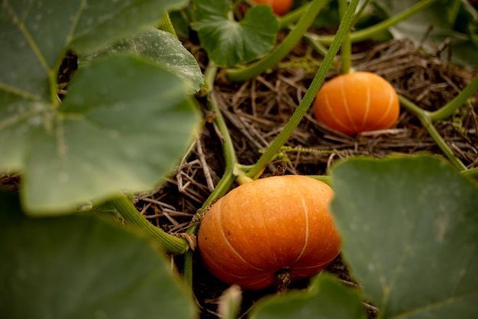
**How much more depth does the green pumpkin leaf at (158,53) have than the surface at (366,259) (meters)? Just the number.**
0.215

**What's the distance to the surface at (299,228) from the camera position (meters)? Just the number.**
1.026

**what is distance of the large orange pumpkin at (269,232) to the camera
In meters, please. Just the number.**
1.022

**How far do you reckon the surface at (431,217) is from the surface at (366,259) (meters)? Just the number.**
0.098

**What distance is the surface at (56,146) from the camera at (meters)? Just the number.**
0.730

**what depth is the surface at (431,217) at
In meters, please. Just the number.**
0.816

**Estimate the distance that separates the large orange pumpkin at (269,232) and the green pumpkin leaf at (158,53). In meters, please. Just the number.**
0.311

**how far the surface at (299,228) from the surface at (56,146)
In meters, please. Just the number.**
0.427

